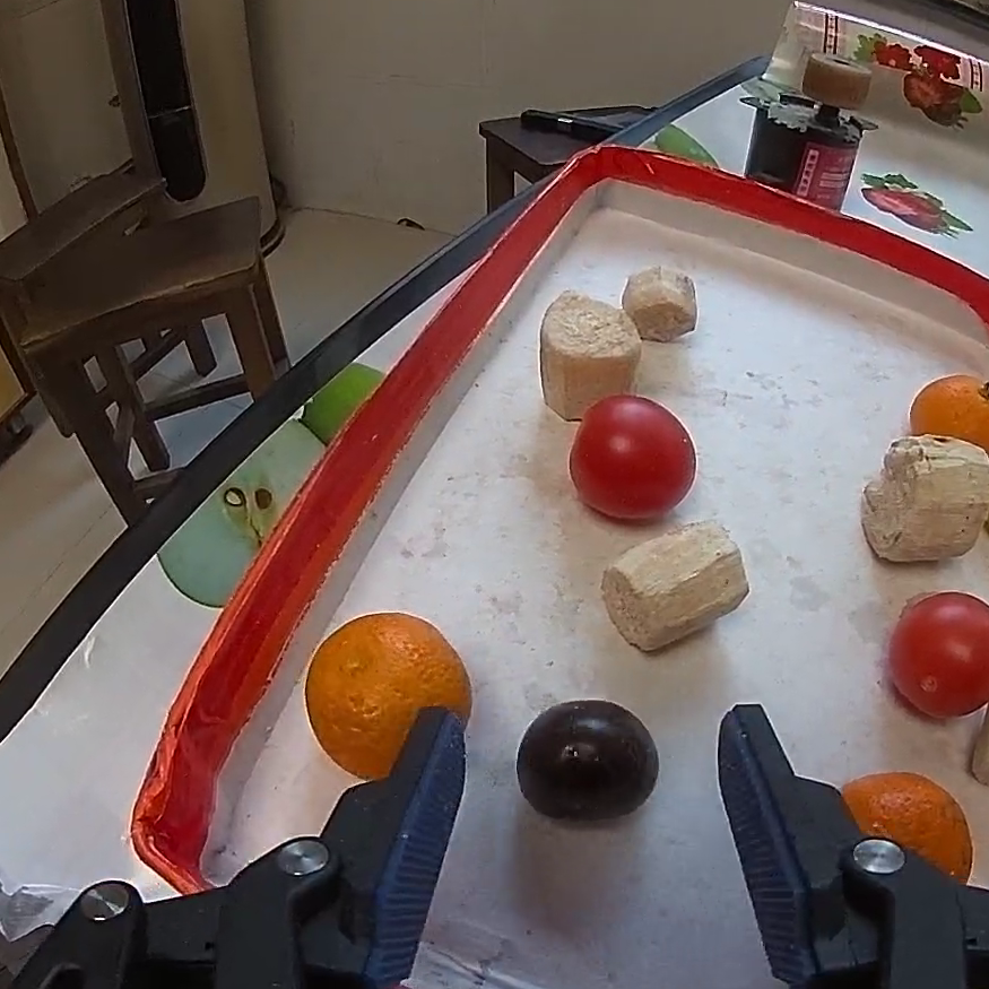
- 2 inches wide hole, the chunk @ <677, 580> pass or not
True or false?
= true
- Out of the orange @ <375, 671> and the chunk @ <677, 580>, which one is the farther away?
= chunk
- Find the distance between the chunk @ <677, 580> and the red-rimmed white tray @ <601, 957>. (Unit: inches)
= 3.2
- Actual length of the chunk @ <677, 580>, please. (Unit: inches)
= 1.3
